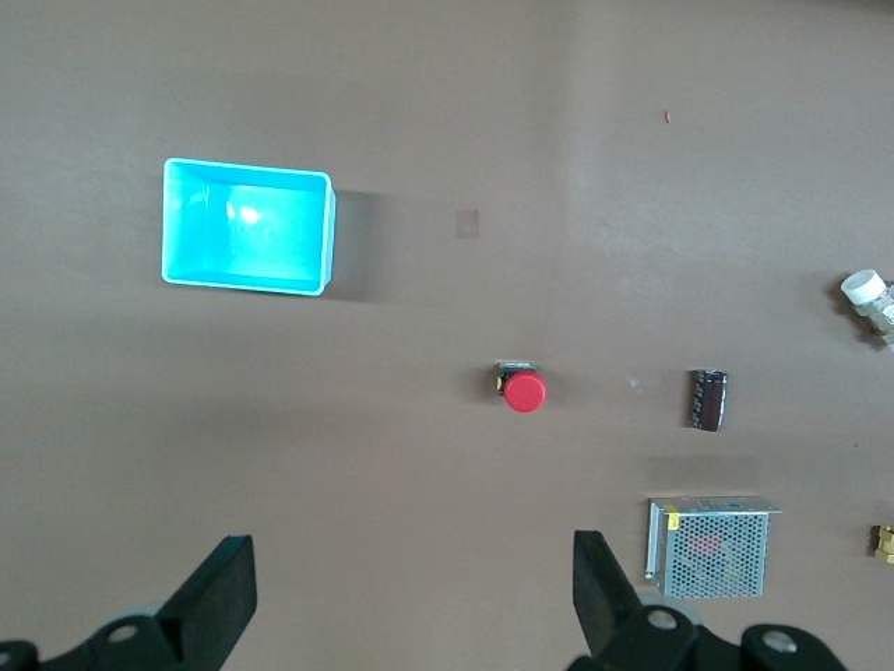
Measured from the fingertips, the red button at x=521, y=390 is 34.9 centimetres away.
